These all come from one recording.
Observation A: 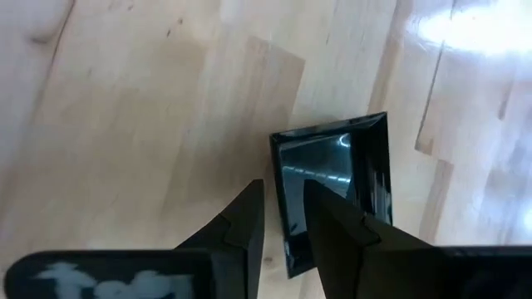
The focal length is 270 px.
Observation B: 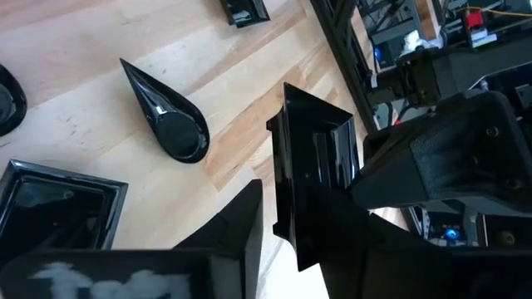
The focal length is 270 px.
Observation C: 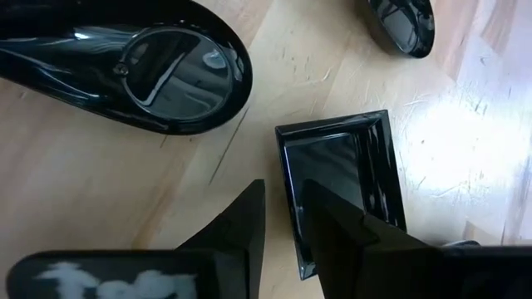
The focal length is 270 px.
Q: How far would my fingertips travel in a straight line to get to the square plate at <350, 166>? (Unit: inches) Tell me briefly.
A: About 1.7 inches.
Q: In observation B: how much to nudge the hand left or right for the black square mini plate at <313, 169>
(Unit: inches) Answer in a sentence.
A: That's 0.4 inches to the right.
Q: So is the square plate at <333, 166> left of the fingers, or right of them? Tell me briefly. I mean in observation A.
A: Right, as far as I can tell.
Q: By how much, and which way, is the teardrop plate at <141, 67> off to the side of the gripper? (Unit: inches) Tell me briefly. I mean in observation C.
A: Just about 2.0 inches to the left.
